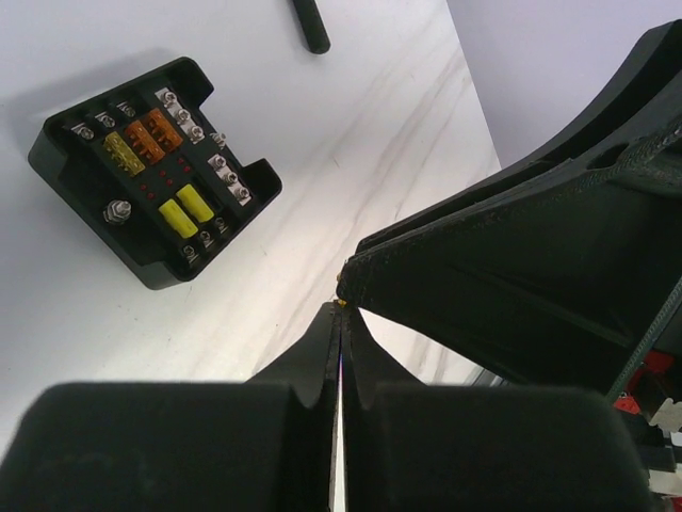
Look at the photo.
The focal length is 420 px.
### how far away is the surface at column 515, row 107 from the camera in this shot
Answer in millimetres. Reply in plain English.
In camera coordinates, the surface at column 515, row 107 has a depth of 563mm.

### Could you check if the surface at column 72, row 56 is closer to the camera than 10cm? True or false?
false

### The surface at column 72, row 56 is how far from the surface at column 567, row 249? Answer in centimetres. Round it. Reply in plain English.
Measured point to point, the surface at column 567, row 249 and the surface at column 72, row 56 are 23cm apart.

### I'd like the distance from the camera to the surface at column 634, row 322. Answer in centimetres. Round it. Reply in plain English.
The distance from the camera to the surface at column 634, row 322 is 9cm.

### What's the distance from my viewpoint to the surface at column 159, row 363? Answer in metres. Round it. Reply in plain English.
The depth of the surface at column 159, row 363 is 0.20m.

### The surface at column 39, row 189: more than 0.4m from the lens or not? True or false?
false

